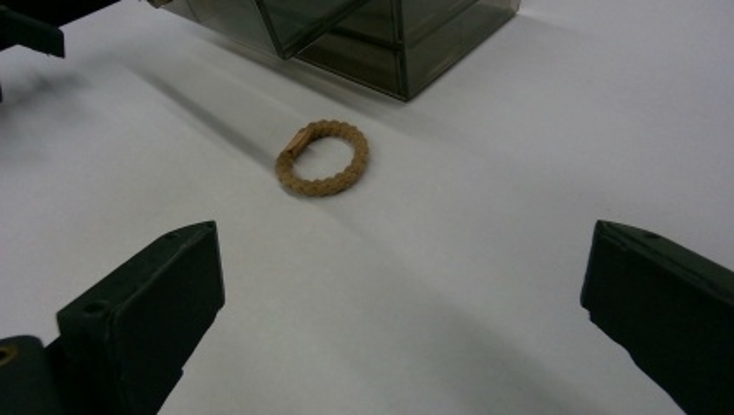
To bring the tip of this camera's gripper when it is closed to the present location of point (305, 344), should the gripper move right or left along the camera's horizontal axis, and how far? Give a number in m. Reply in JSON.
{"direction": "left", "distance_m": 0.033}

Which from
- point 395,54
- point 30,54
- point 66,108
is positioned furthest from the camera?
point 30,54

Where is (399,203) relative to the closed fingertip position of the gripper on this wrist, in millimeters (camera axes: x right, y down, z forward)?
(8, -9, 78)

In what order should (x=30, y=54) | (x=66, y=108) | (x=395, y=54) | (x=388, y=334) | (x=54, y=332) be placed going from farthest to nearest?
(x=30, y=54), (x=66, y=108), (x=395, y=54), (x=54, y=332), (x=388, y=334)

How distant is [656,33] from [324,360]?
0.944 feet

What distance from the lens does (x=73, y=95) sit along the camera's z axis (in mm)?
329

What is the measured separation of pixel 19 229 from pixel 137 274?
23.2cm

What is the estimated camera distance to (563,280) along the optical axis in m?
0.151

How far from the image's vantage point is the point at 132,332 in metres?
0.060

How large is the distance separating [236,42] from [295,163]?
7.45 inches

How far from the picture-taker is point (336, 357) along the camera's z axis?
0.480 feet

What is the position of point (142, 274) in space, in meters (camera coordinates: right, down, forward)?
(-0.040, 0.012, 0.067)

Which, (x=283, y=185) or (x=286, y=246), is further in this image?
(x=283, y=185)

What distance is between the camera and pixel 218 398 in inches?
5.65

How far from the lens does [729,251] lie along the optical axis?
0.484ft

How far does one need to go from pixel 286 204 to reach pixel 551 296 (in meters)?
0.133

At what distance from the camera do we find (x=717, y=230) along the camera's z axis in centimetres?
15.4

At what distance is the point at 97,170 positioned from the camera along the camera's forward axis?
25.2 centimetres

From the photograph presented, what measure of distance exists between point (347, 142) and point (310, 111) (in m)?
0.045

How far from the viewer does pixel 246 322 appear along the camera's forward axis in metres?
0.162

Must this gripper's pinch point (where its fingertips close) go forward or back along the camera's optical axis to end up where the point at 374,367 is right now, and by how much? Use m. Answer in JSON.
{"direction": "forward", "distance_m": 0.029}

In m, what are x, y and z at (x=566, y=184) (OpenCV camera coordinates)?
(0.097, -0.011, 0.181)

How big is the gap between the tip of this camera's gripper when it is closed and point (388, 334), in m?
0.057

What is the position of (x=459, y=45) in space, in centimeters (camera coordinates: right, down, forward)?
(6.2, -10.7, 24.9)

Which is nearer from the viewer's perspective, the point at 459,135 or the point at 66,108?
the point at 459,135

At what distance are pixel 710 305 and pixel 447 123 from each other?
17.5 cm

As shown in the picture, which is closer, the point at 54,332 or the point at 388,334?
the point at 388,334
